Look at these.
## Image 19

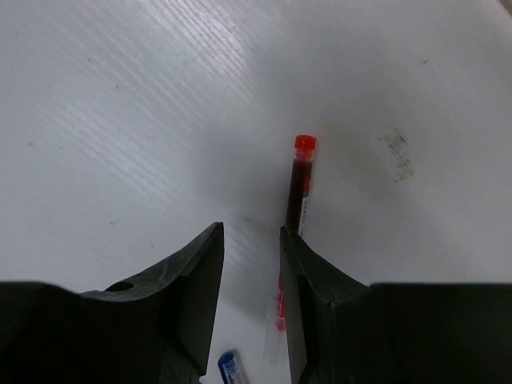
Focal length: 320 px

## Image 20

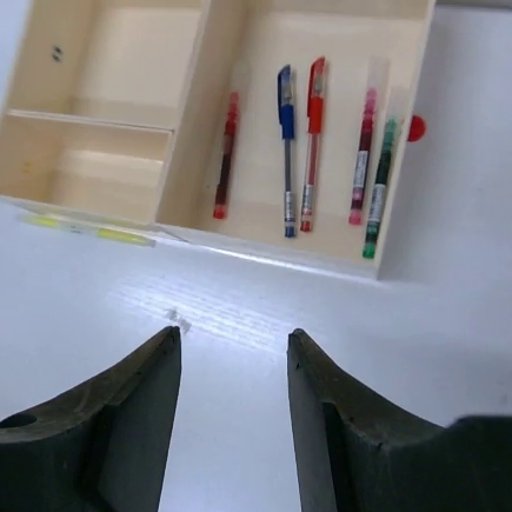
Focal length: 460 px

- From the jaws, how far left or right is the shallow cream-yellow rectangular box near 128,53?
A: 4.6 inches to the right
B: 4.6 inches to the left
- B: 4.6 inches to the left
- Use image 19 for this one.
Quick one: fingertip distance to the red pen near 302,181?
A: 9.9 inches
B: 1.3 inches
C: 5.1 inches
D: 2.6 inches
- B: 1.3 inches
